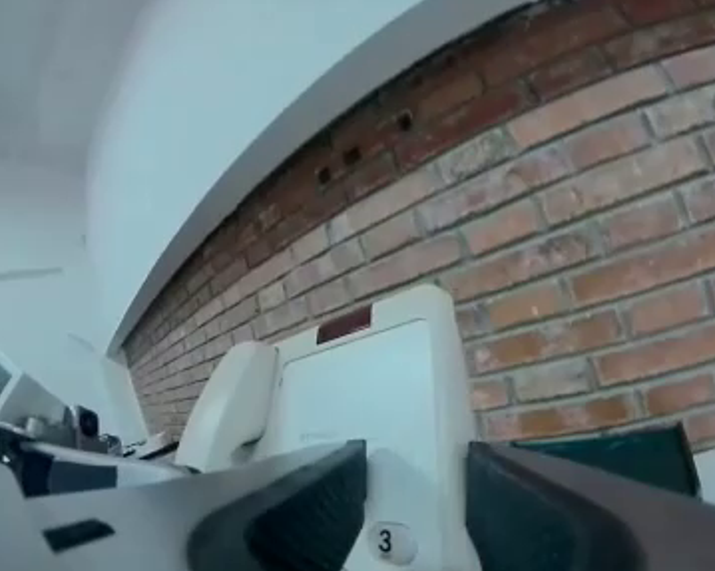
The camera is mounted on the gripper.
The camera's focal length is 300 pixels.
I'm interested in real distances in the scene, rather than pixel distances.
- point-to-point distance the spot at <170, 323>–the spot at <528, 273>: 138.6 centimetres
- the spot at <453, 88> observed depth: 42.6 centimetres
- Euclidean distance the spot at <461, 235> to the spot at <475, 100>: 21.9 centimetres
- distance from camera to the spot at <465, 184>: 43.0 centimetres
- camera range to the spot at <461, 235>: 44.1 centimetres
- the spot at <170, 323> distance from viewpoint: 125.1 centimetres
